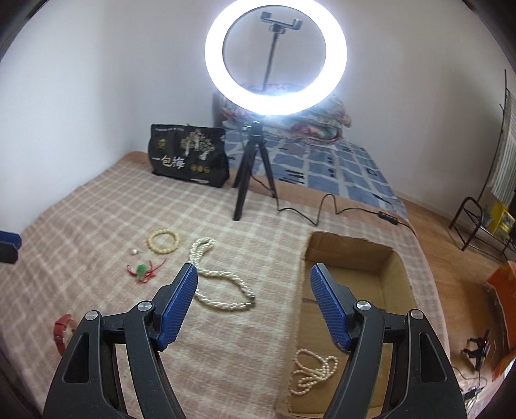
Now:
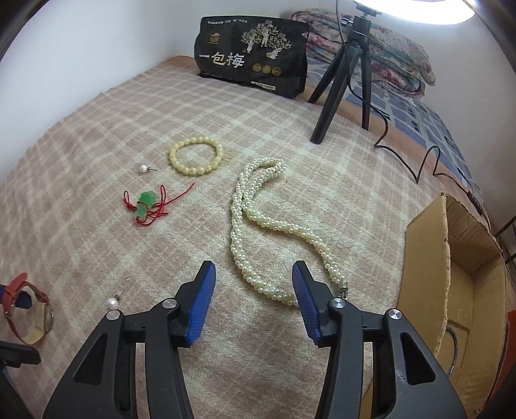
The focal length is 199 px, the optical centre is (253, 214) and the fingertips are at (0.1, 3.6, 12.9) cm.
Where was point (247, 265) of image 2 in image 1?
[200, 293]
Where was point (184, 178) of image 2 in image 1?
[160, 255]
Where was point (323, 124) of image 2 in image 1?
[239, 206]
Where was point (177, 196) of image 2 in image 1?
[158, 266]
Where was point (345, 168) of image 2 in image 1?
[253, 233]
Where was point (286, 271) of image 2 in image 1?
[220, 295]
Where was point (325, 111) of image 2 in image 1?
[239, 198]
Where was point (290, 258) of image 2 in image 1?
[222, 288]
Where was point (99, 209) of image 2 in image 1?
[112, 276]
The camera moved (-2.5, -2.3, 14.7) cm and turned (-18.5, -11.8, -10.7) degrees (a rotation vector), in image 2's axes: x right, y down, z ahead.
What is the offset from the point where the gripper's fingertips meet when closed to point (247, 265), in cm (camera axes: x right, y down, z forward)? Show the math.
Match in image 1: (200, 293)
Lens distortion: too large to triangulate
Depth ≈ 13.1 cm
Right of the camera = (x - centre x) × depth / focal length = (247 - 253) × 13.1 / 199 = -0.4 cm
Down from the camera = (y - centre y) × depth / focal length = (265 - 214) × 13.1 / 199 = 3.4 cm
From the fingertips = (right, down, depth) - fingertips = (-0.4, 3.4, 13.1) - (0.1, 3.6, 12.9) = (-0.5, -0.2, 0.2) cm
If I closed now, would that point be between the fingertips? yes
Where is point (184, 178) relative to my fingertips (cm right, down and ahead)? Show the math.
Match in image 1: (160, 255)
Lens distortion: too large to triangulate
Depth ≈ 17.8 cm
Right of the camera ≈ -6.6 cm
Down from the camera ≈ -3.4 cm
From the fingertips = (right, down, depth) - fingertips = (-6.6, -3.4, 17.8) - (0.1, 3.6, 12.9) = (-6.7, -7.0, 4.9) cm
If I closed now, would that point be between the fingertips? no
